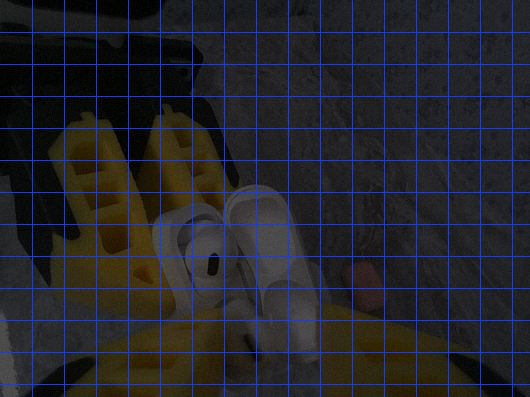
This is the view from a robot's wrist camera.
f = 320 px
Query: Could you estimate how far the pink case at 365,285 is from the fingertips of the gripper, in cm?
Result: My estimate: 33.3 centimetres.
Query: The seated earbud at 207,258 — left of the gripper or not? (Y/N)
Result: Y
